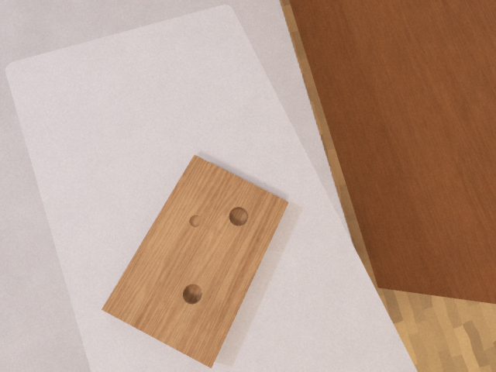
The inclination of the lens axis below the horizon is 74 deg.
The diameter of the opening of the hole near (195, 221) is 13 mm.
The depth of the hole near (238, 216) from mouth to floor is 14 mm.
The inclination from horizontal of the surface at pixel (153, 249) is 0 deg.
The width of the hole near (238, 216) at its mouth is 22 mm.
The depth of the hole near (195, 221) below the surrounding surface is 4 mm.
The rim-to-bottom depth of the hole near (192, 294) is 14 mm.
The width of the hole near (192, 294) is 20 mm.
